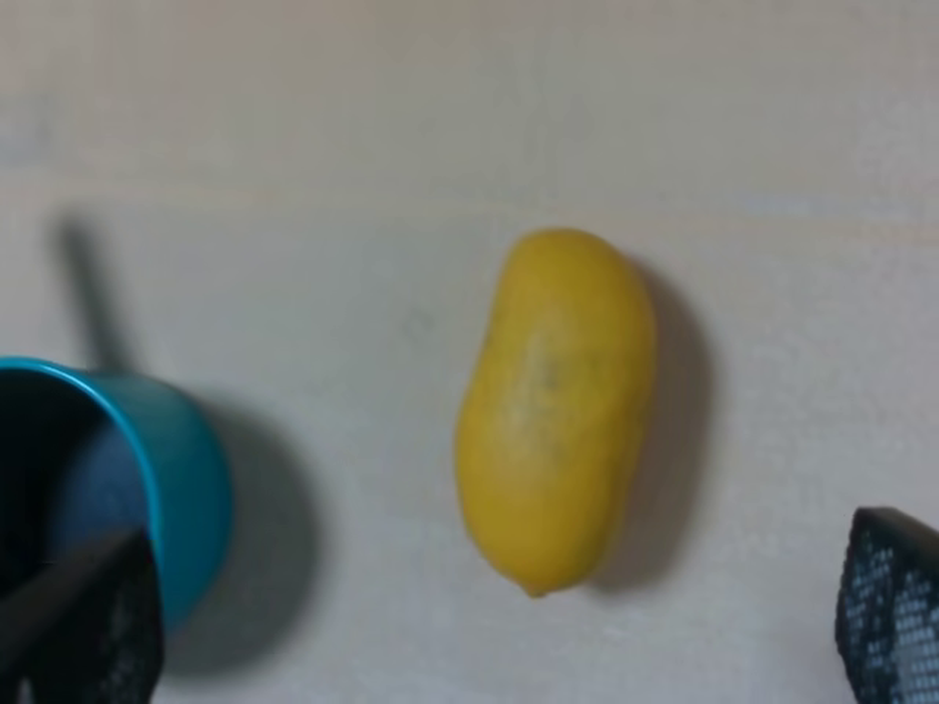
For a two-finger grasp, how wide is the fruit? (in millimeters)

about 57 mm

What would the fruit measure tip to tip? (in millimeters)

about 112 mm

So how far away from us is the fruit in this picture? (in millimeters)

about 272 mm

